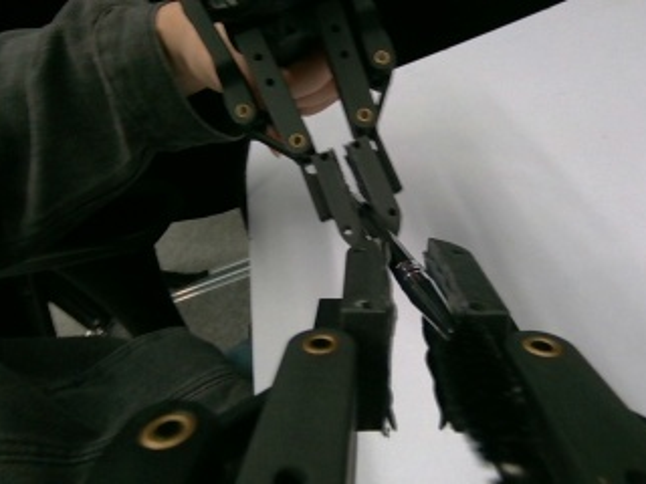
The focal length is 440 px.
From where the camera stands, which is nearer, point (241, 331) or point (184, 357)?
point (184, 357)

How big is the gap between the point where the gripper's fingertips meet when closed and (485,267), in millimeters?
178

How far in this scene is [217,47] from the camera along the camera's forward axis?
0.164 metres

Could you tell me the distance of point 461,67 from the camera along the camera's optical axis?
44.5 centimetres

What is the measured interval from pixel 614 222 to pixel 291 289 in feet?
0.709

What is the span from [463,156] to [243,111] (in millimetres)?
233

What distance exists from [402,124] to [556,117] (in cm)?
13.5

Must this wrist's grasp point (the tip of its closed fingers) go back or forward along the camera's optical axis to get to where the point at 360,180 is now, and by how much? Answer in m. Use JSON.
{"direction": "forward", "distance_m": 0.044}

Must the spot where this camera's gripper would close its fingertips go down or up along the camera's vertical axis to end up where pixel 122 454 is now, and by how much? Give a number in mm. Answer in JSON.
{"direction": "down", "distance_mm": 18}

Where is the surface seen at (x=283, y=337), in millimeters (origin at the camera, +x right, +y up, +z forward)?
(-25, -63, 290)

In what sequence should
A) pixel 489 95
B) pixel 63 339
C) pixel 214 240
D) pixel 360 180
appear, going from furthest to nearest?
pixel 214 240 → pixel 489 95 → pixel 63 339 → pixel 360 180

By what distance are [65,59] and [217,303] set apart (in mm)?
966

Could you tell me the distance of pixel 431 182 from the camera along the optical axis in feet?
1.118

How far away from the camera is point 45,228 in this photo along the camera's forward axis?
0.335m

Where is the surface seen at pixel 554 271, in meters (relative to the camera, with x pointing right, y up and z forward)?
(0.137, -0.017, 0.248)

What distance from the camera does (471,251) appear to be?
0.281 metres

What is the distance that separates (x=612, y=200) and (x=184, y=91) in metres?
0.274

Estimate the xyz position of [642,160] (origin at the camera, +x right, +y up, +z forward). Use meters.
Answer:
(0.217, 0.055, 0.277)

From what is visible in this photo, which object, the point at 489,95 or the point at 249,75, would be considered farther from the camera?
the point at 489,95

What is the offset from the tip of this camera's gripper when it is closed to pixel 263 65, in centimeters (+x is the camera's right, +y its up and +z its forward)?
(-4.0, 7.4, 5.3)

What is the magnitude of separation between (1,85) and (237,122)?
0.218 metres

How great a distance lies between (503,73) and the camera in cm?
41.1

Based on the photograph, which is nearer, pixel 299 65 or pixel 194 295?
pixel 299 65

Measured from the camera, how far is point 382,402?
8.0 cm

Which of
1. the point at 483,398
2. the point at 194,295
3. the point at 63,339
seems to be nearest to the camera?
the point at 483,398

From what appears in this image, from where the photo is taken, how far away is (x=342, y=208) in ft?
0.495

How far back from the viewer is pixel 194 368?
342mm
